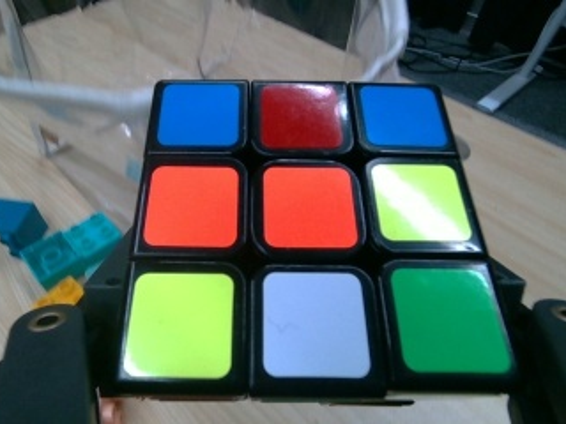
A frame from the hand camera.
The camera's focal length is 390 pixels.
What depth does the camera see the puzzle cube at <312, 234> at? It's roughly 6.9 cm from the lens.
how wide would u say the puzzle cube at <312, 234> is Somewhere near 6.3 cm.
